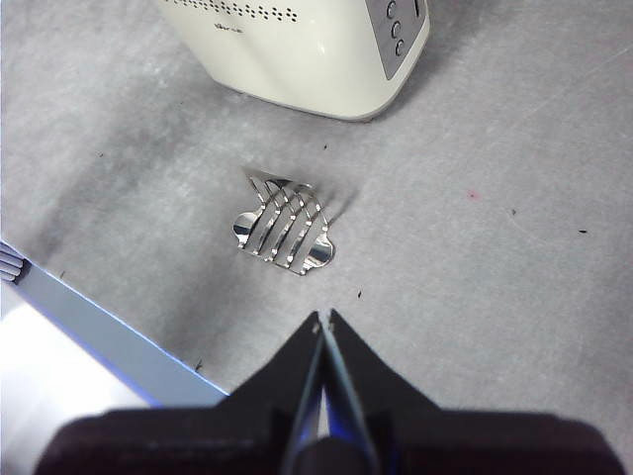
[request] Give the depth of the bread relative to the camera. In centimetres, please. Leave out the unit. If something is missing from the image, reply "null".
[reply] null
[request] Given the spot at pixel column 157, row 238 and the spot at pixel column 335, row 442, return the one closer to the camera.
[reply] spot at pixel column 335, row 442
